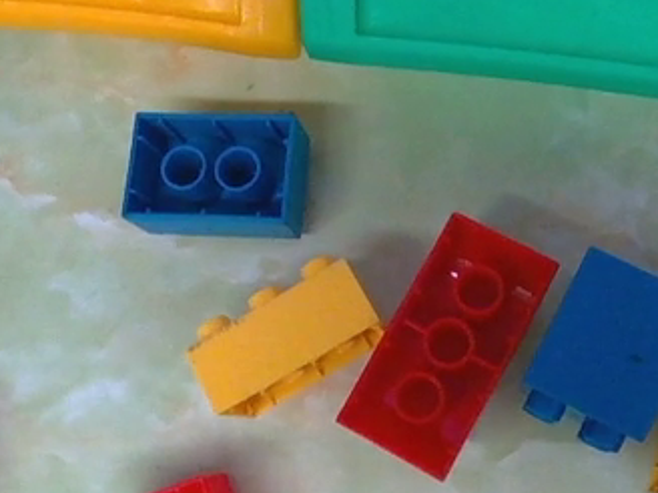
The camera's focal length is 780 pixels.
Q1. quick q: point column 309, row 39 under 3.9 in from the cam? (Y/N)
A1. N

Q2. How far from the camera would you say point column 372, row 89 is in inches?
A2. Point column 372, row 89 sits about 9.7 in away.

Q3. From the camera's point of view, is point column 265, row 27 more than 6 in away? (Y/N)
A3. Y

Q4. Point column 518, row 91 and point column 422, row 453: distance in inches?
A4. Straight line: 4.5 in.

